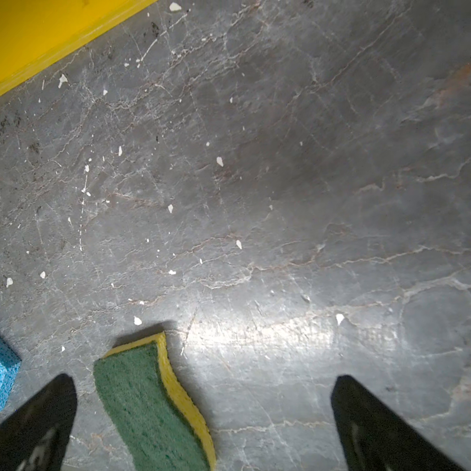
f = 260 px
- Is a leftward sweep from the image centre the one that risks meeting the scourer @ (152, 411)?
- yes
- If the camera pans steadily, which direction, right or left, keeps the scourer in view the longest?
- left
